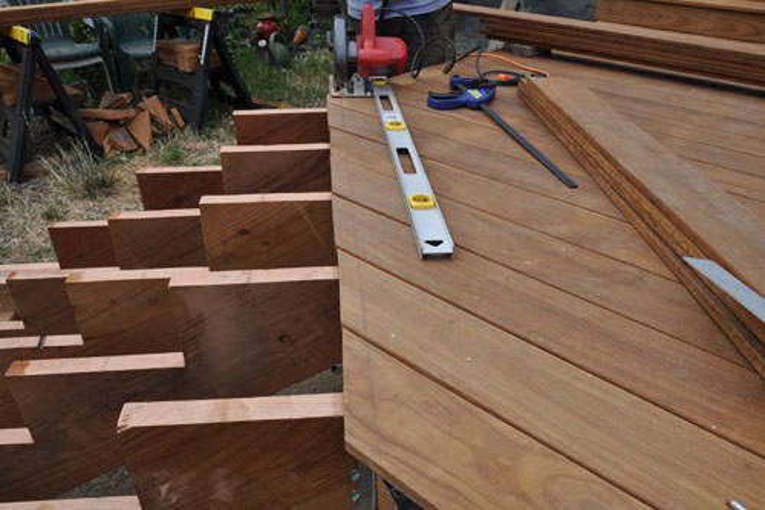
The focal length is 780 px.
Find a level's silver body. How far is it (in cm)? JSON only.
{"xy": [412, 178], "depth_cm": 191.2}
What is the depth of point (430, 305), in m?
1.501
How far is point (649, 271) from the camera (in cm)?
163.3
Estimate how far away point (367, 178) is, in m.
1.940
